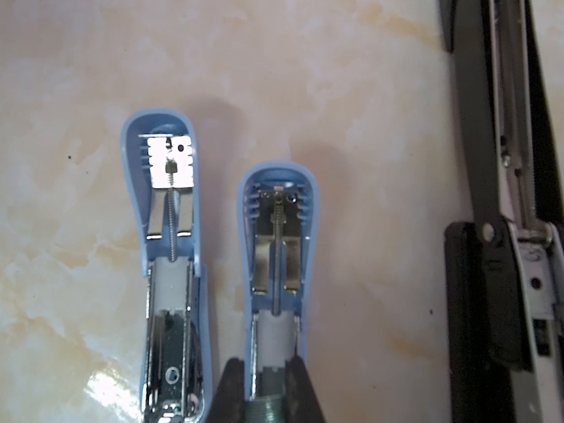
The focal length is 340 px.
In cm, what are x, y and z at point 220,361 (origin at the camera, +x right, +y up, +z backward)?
(-2.5, -5.6, -14.1)

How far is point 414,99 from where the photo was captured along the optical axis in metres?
0.157

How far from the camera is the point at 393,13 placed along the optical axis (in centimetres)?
16.3

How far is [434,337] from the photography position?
5.62 inches

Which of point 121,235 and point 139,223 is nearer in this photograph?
point 139,223

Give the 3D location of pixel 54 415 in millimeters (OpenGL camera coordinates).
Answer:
(-92, -76, -137)

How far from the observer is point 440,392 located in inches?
5.51

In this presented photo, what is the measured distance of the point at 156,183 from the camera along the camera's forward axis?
5.02 inches

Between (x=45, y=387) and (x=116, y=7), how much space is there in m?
0.168

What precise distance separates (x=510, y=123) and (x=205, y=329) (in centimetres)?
13.5

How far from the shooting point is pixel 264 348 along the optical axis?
125 mm

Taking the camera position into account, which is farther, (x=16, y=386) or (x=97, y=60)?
(x=97, y=60)

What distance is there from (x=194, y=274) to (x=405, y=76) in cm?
12.6

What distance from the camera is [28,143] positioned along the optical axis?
5.99 inches

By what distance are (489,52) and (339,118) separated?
0.200 feet

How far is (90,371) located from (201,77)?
5.09 inches

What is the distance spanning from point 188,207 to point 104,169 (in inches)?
2.10

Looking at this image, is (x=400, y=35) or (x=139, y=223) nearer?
(x=139, y=223)

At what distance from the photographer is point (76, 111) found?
15.5cm

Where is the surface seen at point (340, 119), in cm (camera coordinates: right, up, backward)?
(2.6, 4.0, -15.5)

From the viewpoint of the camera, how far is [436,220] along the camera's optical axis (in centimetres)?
14.9
